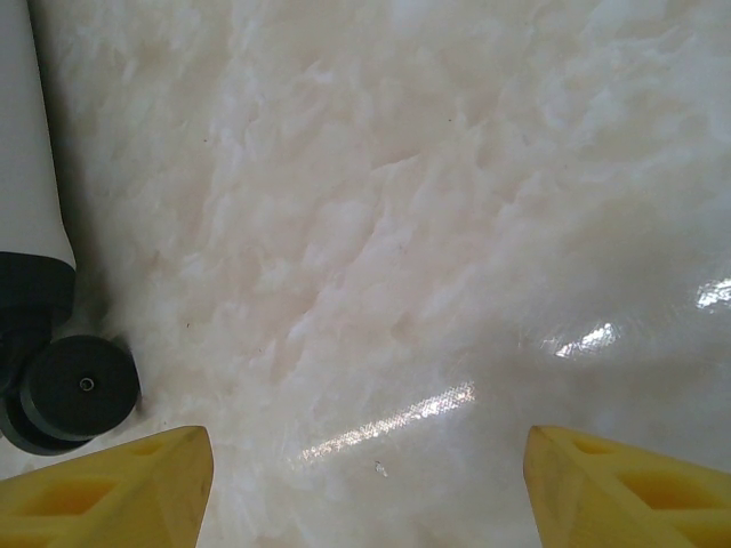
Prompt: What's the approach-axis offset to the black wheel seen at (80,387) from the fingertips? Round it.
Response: Approximately 5 in.

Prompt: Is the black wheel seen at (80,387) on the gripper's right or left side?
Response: Left, that's it.

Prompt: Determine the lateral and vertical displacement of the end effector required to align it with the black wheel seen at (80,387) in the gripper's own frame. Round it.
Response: Shift 6 in to the left and 3 in down.

